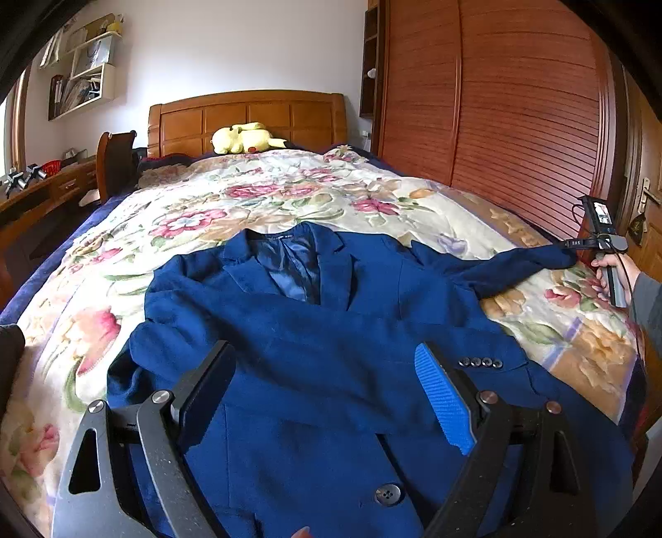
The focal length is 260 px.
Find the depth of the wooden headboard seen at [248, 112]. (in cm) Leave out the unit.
136.0
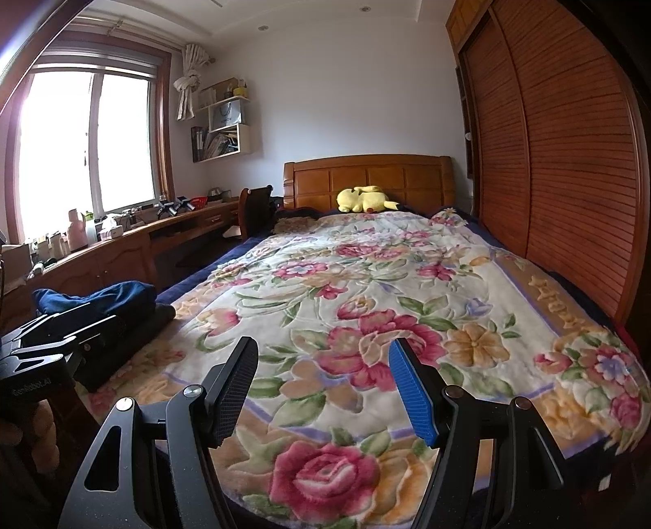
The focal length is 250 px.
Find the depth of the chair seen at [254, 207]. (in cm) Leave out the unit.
146.9
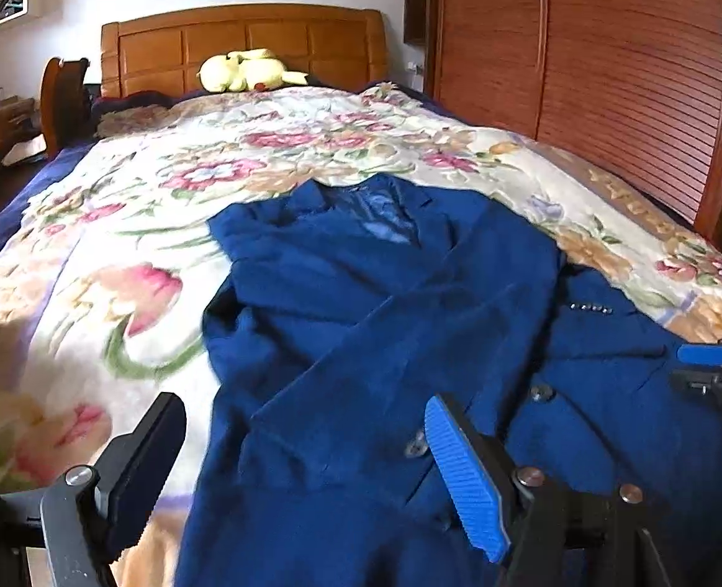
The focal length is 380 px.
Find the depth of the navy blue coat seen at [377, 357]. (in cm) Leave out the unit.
26.9
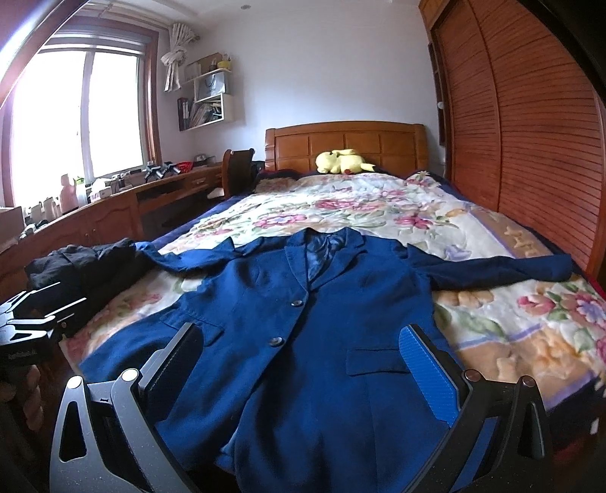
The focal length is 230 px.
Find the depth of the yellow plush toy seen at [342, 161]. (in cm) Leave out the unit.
162.9
